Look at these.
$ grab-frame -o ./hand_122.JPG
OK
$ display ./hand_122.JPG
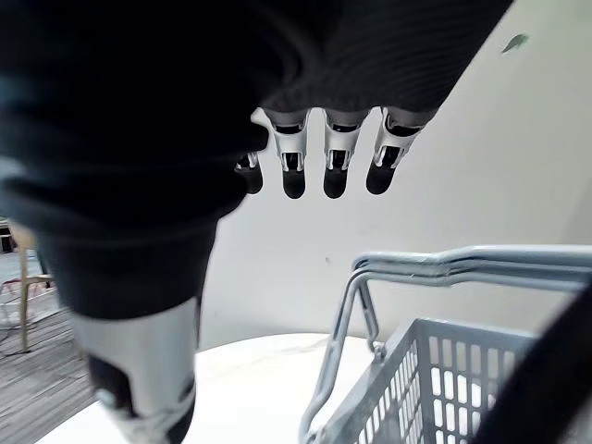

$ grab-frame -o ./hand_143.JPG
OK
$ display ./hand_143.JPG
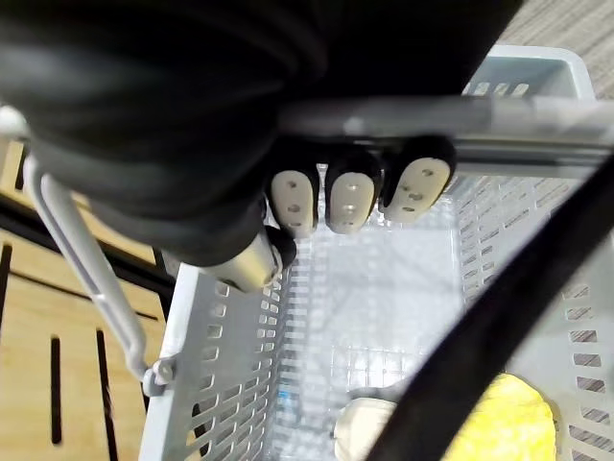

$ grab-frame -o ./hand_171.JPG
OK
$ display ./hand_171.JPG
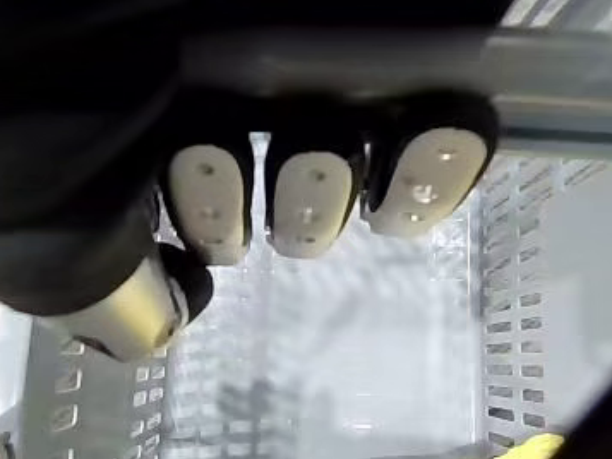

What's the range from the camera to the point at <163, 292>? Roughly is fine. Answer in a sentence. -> Its depth is about 9 cm.
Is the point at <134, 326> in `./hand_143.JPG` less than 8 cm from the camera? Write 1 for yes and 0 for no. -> 0
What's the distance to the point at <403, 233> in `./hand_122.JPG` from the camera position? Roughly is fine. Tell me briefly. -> Roughly 54 cm.
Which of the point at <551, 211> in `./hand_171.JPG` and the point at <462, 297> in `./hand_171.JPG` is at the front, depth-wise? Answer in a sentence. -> The point at <551, 211> in `./hand_171.JPG` is the nearer one.
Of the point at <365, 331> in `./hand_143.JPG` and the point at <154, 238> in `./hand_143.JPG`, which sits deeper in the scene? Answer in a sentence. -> It would be the point at <365, 331> in `./hand_143.JPG`.
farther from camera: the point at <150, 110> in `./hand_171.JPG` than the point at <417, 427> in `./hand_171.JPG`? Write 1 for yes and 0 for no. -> 0
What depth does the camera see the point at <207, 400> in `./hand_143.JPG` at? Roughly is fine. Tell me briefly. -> About 20 cm.
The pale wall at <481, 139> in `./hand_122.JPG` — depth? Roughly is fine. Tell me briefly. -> Around 48 cm.
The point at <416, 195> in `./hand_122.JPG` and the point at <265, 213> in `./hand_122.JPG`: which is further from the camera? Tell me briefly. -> The point at <265, 213> in `./hand_122.JPG`.
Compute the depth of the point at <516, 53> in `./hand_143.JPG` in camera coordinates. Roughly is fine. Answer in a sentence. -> I'd estimate 20 cm.
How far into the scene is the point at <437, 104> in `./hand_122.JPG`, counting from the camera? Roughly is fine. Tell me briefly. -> 9 cm from the camera.
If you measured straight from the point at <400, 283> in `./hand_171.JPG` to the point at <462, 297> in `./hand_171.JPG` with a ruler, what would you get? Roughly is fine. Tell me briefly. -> ~4 cm
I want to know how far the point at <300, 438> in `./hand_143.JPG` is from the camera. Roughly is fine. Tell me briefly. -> Looks like 31 cm.
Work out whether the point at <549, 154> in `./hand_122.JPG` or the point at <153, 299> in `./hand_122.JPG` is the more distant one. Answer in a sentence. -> The point at <549, 154> in `./hand_122.JPG` is deeper.
